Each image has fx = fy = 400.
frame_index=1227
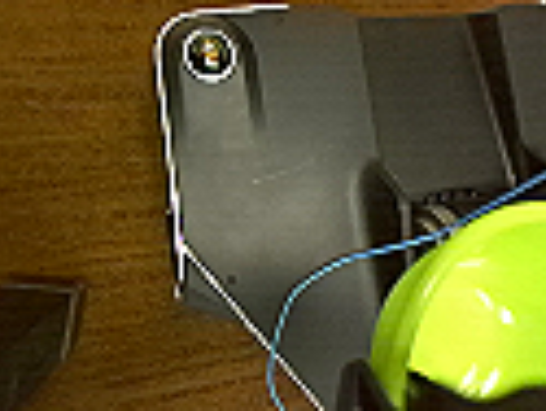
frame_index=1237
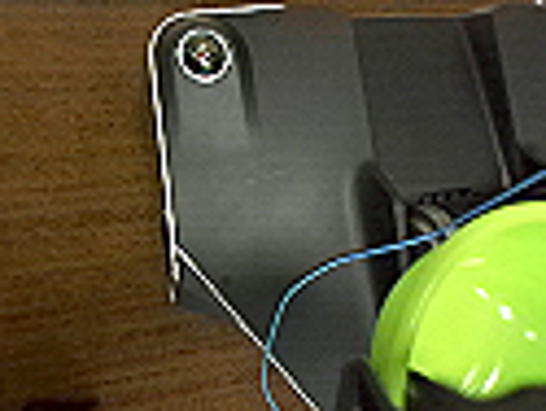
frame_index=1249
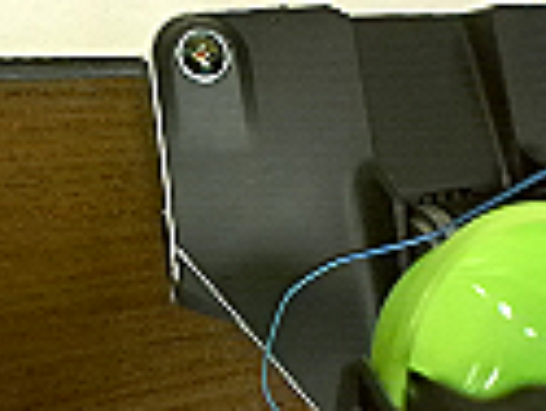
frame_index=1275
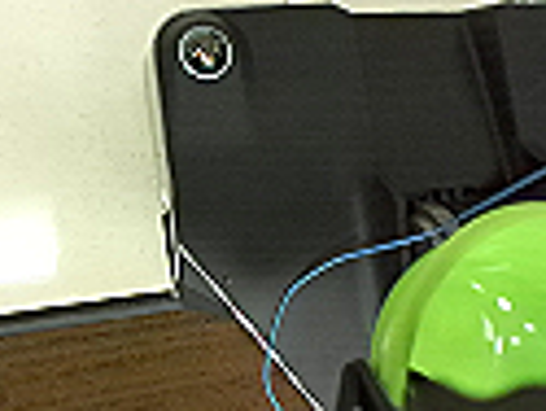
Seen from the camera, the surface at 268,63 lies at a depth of 43.4 cm.
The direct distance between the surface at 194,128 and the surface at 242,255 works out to 14.0 cm.
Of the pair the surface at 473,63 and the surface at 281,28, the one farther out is the surface at 473,63.
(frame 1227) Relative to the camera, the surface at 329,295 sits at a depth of 40.1 cm.
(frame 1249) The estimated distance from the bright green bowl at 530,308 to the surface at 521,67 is 45.8 cm.
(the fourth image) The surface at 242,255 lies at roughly 40.2 cm from the camera.
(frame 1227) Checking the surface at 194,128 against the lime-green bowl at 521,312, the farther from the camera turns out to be the surface at 194,128.
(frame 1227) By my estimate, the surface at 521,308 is 14.3 cm from the camera.
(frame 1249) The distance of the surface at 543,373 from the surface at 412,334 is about 5.9 cm.
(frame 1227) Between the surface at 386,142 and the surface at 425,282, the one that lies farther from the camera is the surface at 386,142.
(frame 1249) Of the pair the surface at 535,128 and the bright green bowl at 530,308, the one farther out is the surface at 535,128.
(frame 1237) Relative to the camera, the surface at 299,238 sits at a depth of 40.9 cm.
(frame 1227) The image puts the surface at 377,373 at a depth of 12.6 cm.
